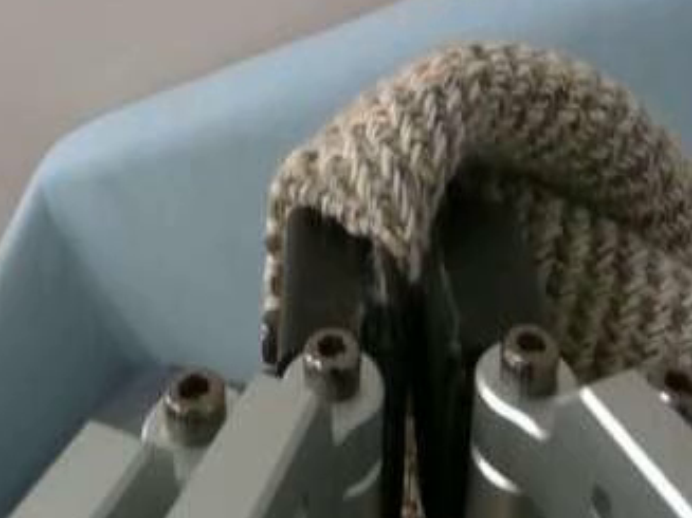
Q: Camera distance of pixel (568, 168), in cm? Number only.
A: 11.7
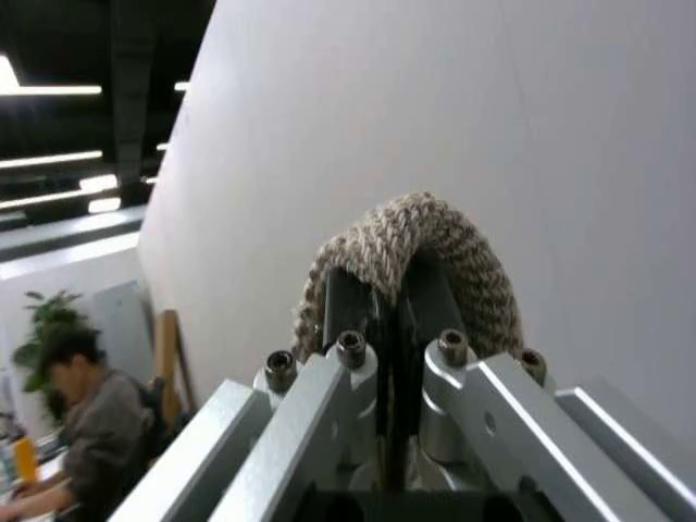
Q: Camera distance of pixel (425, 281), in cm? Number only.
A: 11.5
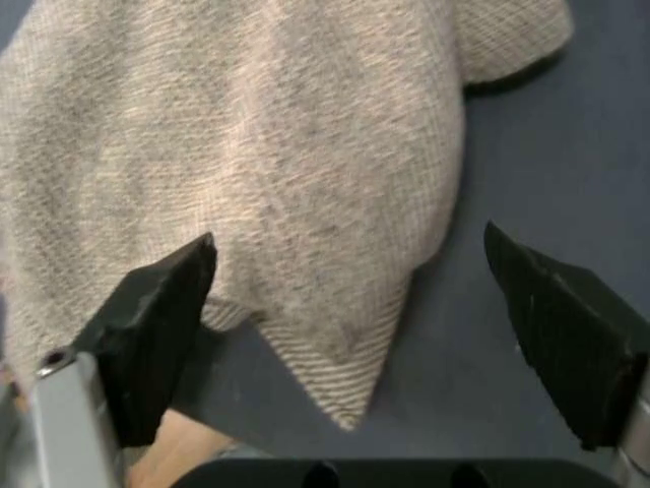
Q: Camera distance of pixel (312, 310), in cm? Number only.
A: 17.1
